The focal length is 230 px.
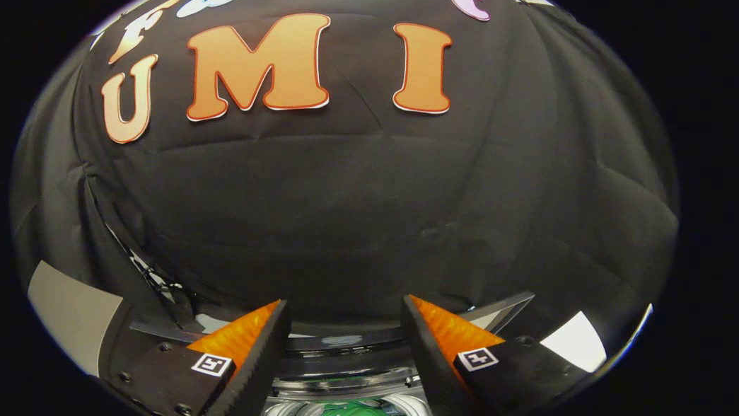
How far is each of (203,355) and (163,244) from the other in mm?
989

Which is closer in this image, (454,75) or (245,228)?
(454,75)

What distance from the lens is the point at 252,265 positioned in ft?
2.456

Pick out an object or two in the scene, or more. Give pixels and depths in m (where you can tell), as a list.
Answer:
- light grey panel (73, 313)
- black cloth wall (345, 221): 0.689 m

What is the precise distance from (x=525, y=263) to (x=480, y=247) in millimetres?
247

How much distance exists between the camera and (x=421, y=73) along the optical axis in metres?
0.508

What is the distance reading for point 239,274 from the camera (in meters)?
0.768

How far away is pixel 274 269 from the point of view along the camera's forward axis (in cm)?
76.3

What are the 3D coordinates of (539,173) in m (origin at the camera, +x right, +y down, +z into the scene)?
(0.625, -0.148, 0.671)

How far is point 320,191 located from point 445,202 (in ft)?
1.254

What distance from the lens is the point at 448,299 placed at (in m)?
0.938

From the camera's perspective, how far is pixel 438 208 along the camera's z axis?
71.1 cm

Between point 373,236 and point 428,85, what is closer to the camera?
point 428,85

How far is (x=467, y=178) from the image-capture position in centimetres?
67.7

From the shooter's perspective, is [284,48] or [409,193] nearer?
[284,48]

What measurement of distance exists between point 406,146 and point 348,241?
376 mm

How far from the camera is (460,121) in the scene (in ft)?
1.918

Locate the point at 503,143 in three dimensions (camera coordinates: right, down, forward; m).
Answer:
(0.434, -0.234, 0.626)
